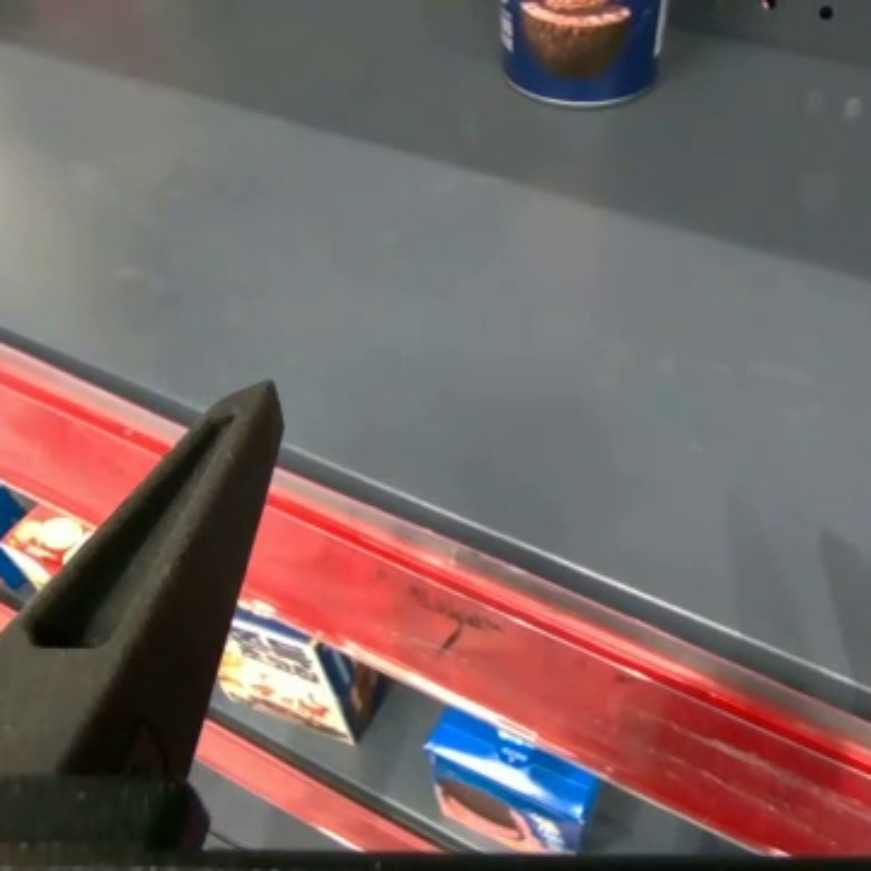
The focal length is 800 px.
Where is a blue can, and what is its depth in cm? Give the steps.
Position in the image: (581, 44)
Edges: (504, 53), (659, 53)
Size in the image = 659 - 504 = 155 px
True size: about 5.6 cm
Distance = focal length * true size / size in the image = 800 * 5.6 / 155 = 28.9 cm
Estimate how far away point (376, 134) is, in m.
0.281
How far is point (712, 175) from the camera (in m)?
0.264
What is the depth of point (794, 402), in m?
0.204
